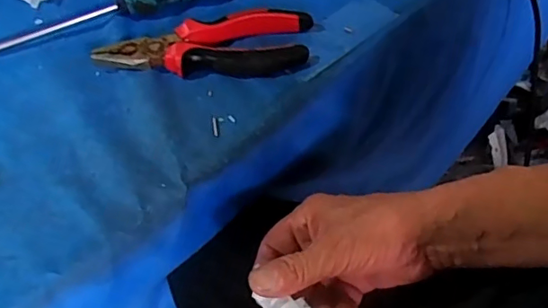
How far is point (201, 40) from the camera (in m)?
0.406
